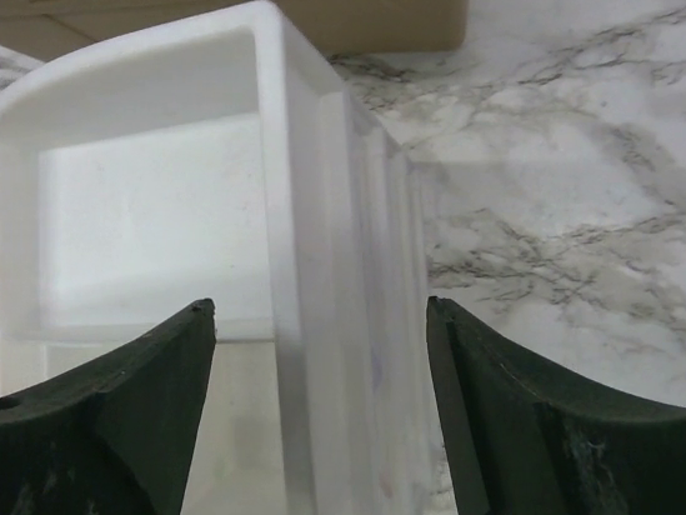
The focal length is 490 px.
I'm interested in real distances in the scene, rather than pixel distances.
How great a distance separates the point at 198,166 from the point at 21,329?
113mm

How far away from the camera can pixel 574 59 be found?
14.01 inches

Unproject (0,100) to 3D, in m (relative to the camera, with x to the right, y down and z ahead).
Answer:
(-0.137, -0.063, 0.193)

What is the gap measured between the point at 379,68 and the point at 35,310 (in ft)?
0.994

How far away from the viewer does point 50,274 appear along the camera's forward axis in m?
0.230

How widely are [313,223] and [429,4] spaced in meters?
0.207

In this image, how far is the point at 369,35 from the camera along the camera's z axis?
356mm

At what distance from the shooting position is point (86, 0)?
279mm

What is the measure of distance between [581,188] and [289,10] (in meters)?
0.242

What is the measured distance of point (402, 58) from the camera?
393 millimetres

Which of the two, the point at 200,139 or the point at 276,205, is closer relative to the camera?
the point at 276,205

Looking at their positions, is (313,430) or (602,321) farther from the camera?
(602,321)

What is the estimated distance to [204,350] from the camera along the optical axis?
12.9 centimetres

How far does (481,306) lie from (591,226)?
9.9 centimetres

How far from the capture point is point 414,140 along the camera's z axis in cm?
39.1

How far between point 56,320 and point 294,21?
0.245 meters

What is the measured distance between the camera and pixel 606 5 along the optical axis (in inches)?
13.74

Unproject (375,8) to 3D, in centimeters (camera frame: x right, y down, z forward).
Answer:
(2.0, -15.7, 30.2)

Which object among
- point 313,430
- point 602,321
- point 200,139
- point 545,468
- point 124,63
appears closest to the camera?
point 545,468

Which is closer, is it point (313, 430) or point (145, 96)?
point (313, 430)

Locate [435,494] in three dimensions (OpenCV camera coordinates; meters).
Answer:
(0.073, 0.186, 0.386)

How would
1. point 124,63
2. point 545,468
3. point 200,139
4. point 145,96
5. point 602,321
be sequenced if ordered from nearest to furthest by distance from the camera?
point 545,468 → point 124,63 → point 145,96 → point 200,139 → point 602,321

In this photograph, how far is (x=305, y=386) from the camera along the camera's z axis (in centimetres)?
13.5
